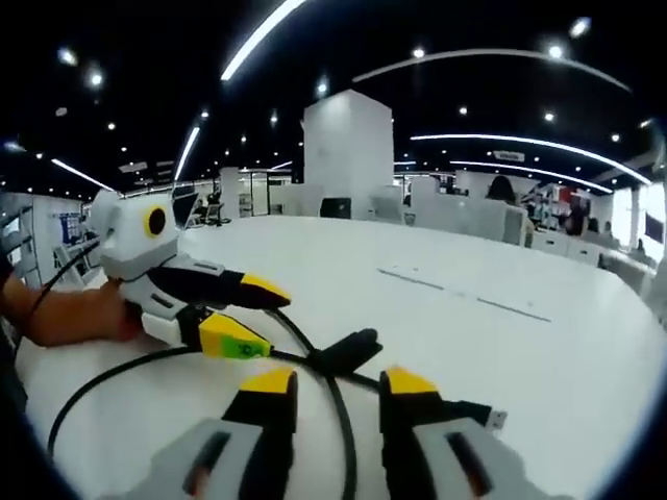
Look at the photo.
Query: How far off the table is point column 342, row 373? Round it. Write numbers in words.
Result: Zero inches.
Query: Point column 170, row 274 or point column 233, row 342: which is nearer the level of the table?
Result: Point column 233, row 342.
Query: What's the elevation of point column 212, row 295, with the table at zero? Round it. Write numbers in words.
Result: Two inches.
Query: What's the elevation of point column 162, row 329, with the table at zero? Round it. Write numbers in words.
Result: Two inches.
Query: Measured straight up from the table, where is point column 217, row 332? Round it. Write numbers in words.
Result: Two inches.
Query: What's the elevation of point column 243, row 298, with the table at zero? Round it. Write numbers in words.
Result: Two inches.
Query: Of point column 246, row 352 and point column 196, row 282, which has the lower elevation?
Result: Point column 246, row 352.
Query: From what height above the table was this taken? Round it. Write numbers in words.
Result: Five inches.
